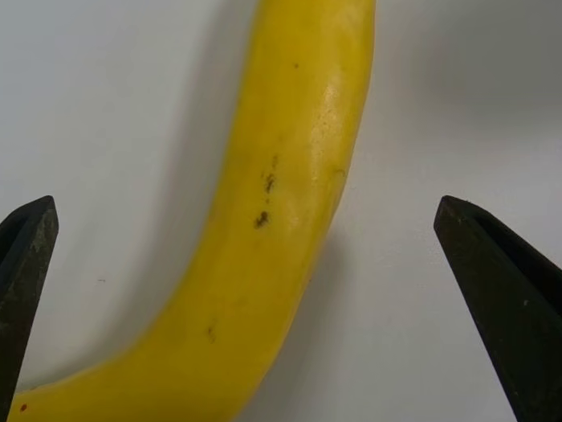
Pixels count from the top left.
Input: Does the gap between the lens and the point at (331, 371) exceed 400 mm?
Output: No
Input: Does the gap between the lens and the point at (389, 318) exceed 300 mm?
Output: No
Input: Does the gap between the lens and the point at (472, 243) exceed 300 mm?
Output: No
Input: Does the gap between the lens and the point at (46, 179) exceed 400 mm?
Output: No
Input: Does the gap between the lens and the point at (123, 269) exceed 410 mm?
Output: No
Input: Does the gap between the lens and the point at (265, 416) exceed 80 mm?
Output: Yes
